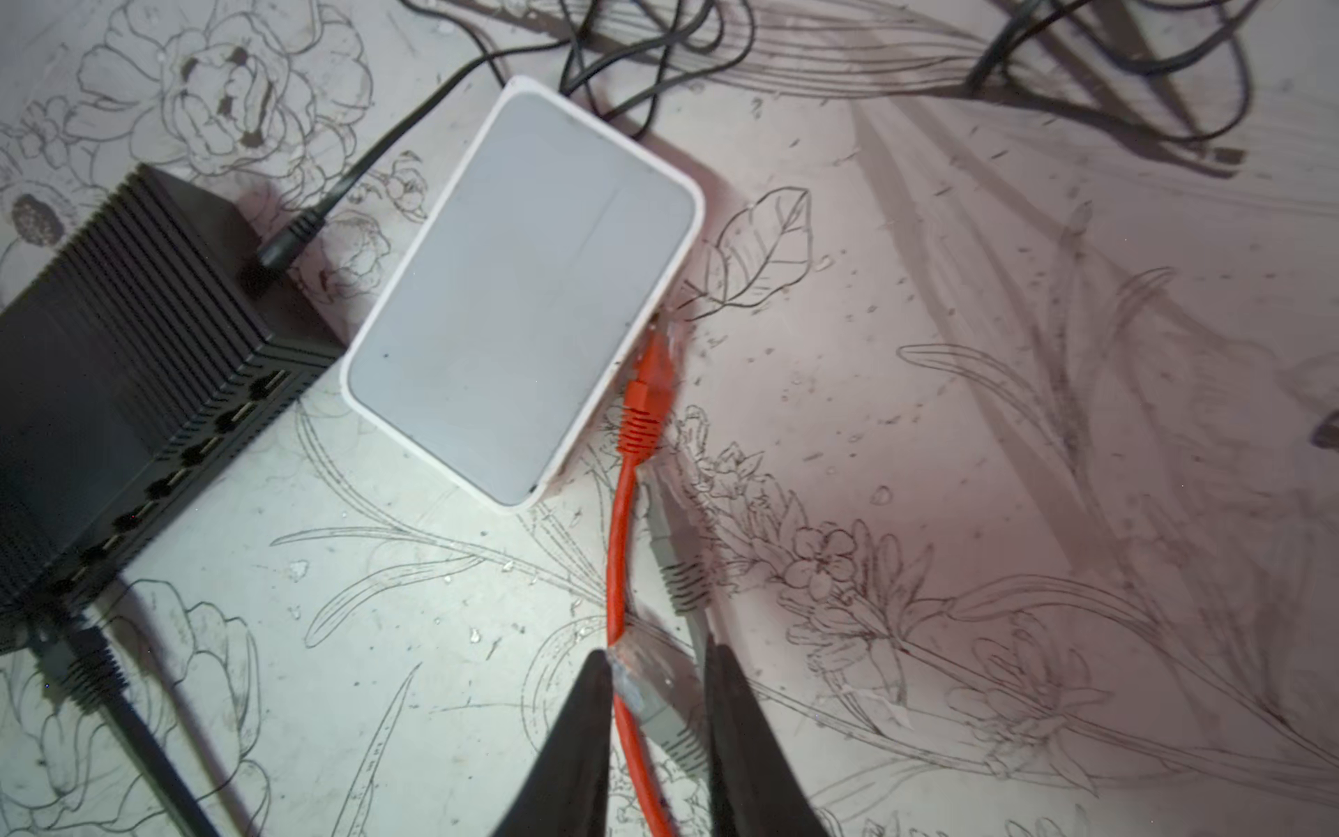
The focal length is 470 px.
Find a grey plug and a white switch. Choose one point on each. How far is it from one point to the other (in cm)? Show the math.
Grey plug: pixel (656, 689), depth ≈ 14.1 cm
White switch: pixel (522, 297), depth ≈ 13.4 cm
Offset across the image ≈ 11.4 cm
Depth offset = 14.1 - 13.4 = 0.7 cm
Total distance = sqrt(offset across the image^2 + depth offset^2) = sqrt(11.4^2 + 0.7^2) = 11.4 cm
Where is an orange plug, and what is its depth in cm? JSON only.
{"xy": [642, 413], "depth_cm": 14.1}
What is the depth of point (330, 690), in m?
0.157
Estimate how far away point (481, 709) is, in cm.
15.3
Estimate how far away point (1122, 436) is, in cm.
14.3
